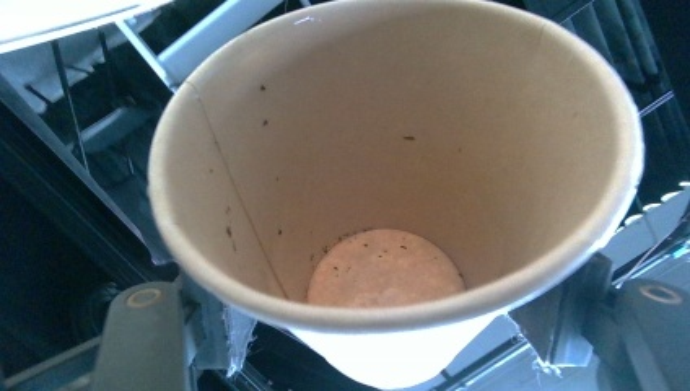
Q: what is distance of point (x=539, y=72) to the camera
[cm]
A: 7.4 centimeters
Q: Camera distance of point (x=209, y=334), in cm?
A: 7.3 centimeters
Q: Find the depth of point (x=583, y=93). [cm]
A: 6.5 centimeters
Q: At what distance from the camera does point (x=575, y=87) appear, in cm?
A: 6.7 centimeters
Q: Looking at this photo, what's the depth of point (x=544, y=351), in cm?
A: 7.6 centimeters
